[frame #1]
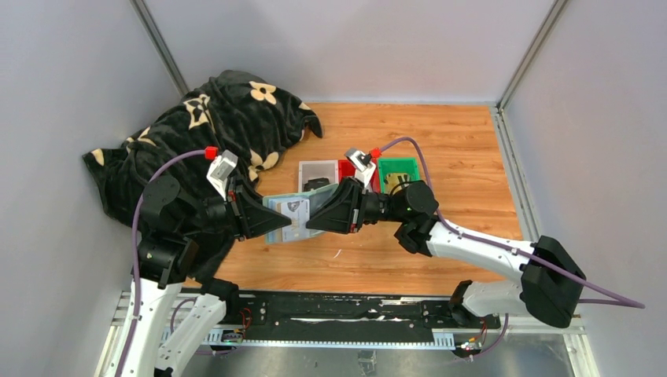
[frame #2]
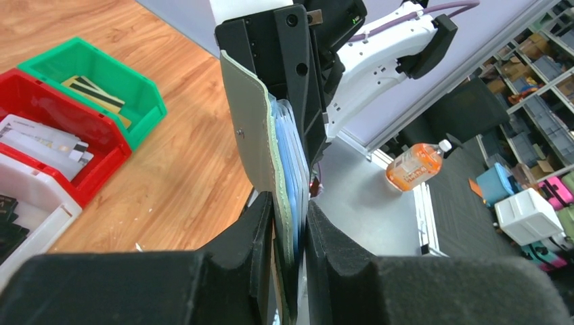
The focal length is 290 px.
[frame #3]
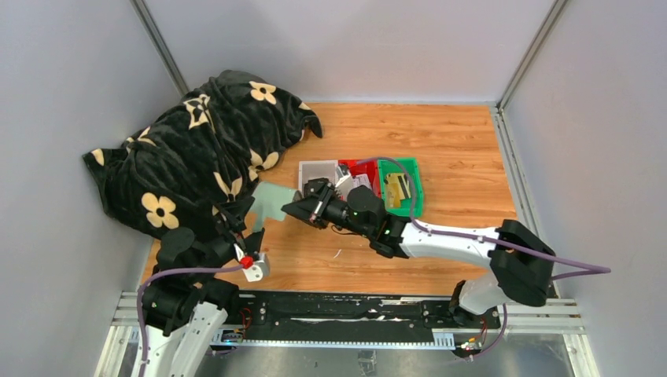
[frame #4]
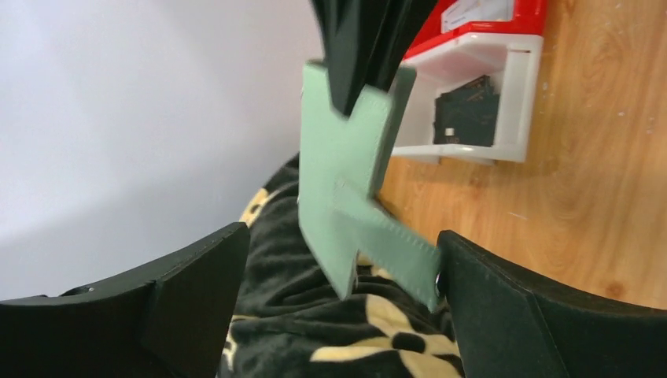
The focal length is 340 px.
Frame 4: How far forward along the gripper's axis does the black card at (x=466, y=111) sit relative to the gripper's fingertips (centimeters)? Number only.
24.3
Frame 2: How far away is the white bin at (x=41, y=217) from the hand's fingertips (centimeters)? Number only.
40.5
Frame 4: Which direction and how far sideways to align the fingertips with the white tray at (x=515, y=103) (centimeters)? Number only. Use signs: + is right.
+16.4
